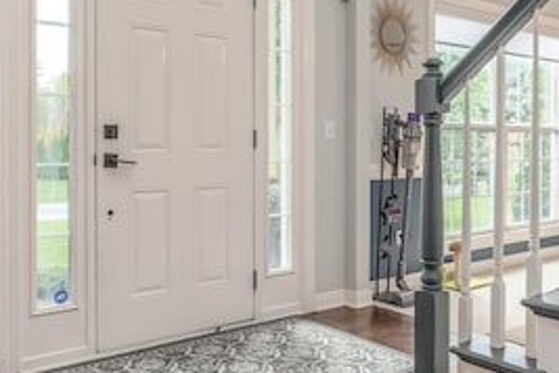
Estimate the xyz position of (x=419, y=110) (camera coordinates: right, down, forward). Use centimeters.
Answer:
(48, -27, 219)

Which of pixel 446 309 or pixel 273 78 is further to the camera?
pixel 273 78

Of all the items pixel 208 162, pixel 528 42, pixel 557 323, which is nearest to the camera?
pixel 557 323

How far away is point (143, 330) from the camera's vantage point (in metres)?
3.33

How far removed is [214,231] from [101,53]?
114 centimetres

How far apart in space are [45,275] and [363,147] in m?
2.07

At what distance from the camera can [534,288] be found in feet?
6.23

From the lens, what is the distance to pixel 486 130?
528 cm

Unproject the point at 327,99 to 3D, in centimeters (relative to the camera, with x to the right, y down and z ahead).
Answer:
(30, -56, 401)

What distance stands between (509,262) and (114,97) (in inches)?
142

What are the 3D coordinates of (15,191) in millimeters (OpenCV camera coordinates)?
(-1183, 17, 2872)

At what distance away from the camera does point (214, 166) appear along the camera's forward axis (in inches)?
139

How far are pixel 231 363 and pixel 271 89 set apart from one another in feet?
5.15

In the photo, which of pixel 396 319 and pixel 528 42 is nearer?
pixel 396 319

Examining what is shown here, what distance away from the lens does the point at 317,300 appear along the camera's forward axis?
4.03 m

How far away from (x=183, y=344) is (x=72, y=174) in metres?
1.06

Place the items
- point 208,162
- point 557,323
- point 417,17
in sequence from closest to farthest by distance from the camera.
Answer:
point 557,323
point 208,162
point 417,17

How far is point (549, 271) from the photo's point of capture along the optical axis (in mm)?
5213

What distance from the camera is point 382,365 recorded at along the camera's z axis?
309cm

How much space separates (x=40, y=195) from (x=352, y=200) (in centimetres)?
196

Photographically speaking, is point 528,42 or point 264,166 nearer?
point 264,166

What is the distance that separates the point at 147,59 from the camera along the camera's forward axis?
3244 mm

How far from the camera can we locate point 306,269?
3954mm
